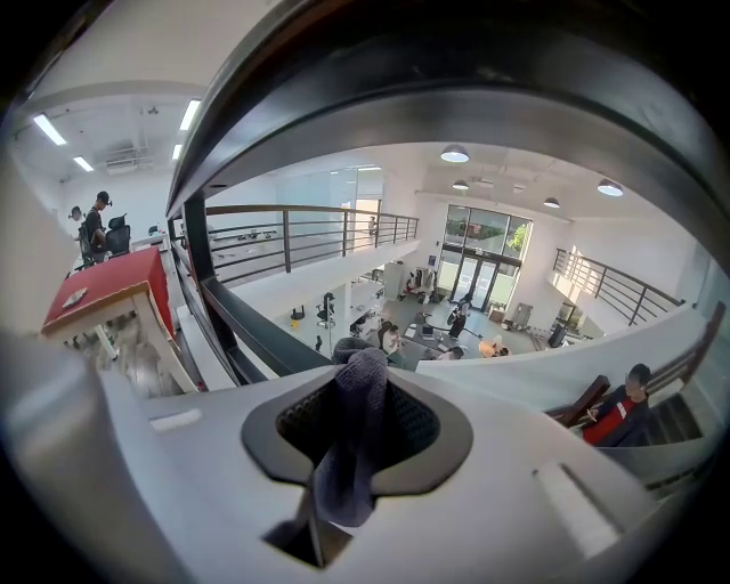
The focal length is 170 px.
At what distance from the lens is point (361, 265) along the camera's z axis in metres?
3.346

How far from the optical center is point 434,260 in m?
6.790

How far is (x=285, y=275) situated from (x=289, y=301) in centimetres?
34.8

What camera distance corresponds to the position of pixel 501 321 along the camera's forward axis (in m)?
5.954

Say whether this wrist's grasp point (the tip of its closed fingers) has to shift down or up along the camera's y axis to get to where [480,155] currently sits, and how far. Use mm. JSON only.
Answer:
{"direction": "up", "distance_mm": 3889}

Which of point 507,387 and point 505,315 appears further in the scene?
point 505,315

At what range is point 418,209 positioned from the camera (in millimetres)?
6393

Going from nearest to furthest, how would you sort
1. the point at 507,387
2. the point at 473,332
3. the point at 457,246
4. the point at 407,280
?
the point at 507,387
the point at 473,332
the point at 457,246
the point at 407,280

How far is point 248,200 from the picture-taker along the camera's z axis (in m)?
5.439

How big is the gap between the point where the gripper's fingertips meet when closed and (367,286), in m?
4.877

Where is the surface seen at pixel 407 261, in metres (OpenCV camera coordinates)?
(1.850, -1.092, 7.236)

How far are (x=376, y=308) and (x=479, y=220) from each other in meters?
5.119

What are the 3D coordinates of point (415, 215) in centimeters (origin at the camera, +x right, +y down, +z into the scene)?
(205.3, -290.4, 649.5)

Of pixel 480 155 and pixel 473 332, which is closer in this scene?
pixel 480 155

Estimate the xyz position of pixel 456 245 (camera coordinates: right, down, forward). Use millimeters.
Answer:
(3676, -1653, 6319)

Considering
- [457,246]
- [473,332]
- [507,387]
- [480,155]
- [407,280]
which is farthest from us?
[407,280]

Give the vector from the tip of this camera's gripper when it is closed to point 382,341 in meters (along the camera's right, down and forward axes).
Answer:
(0.431, 1.227, 3.831)

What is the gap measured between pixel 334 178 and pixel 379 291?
378.1cm

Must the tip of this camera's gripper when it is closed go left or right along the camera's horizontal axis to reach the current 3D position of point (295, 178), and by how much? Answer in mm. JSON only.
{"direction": "left", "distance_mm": 2515}

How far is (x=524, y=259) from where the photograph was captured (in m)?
5.073

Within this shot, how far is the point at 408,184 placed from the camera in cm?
518.2

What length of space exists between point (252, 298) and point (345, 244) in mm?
1825

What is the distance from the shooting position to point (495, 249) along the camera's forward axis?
5.649 metres

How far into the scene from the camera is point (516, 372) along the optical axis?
126.5 centimetres

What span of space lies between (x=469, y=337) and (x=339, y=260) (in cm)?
496.6

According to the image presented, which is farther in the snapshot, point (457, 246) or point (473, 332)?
point (457, 246)

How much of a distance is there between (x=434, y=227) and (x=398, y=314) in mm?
3690
